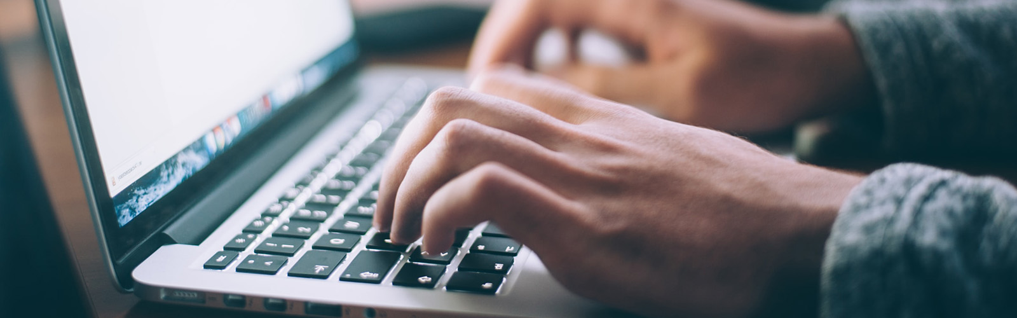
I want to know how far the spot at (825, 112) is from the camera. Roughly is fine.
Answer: 42 centimetres
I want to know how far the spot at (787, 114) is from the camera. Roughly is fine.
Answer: 42 centimetres
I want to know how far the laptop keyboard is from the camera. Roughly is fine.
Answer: 32 centimetres
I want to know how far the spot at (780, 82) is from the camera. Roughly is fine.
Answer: 42 centimetres
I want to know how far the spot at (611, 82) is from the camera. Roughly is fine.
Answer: 45 centimetres
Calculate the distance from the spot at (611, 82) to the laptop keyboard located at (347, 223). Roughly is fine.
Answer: 20 centimetres
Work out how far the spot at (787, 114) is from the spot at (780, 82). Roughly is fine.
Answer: 2 centimetres
